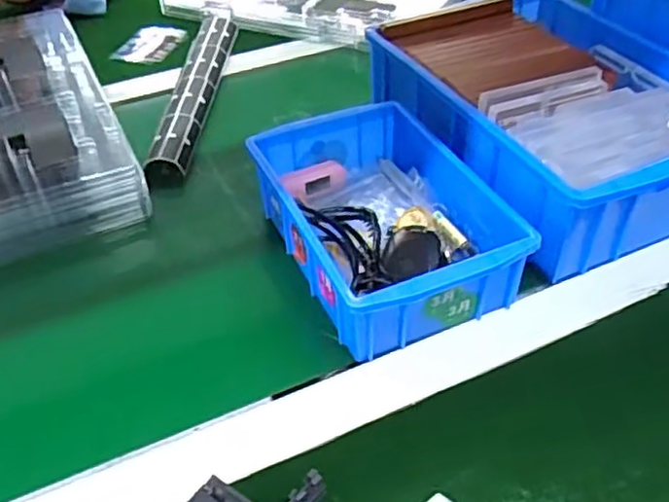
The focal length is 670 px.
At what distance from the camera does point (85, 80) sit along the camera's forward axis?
62.7 centimetres

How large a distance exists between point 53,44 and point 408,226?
432 millimetres

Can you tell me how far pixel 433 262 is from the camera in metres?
0.461

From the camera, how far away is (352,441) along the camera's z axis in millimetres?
385

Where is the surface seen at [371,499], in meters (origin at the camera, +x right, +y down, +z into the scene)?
(0.020, 0.132, 0.356)

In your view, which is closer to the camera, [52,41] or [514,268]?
[514,268]

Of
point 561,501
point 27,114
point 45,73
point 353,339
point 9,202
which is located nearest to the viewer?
point 561,501

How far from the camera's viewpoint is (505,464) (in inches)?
14.63

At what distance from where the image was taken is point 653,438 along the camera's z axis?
1.238 feet

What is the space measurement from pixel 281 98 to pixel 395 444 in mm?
418

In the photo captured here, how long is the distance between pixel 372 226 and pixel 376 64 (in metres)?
0.230

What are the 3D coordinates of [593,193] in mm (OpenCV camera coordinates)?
(160, -36, 415)

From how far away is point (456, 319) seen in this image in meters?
0.443

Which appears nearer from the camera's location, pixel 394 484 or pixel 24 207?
pixel 394 484

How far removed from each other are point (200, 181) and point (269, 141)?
4.13 inches

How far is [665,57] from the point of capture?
0.553 metres

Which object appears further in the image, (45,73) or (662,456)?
(45,73)

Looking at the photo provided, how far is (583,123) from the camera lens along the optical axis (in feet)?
1.581

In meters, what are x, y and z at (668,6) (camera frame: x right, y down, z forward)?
(0.269, -0.197, 0.540)

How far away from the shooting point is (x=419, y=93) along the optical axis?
556mm

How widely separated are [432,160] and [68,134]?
0.304 m

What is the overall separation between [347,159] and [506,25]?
209 mm

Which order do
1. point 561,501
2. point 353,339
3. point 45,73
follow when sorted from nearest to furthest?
point 561,501
point 353,339
point 45,73
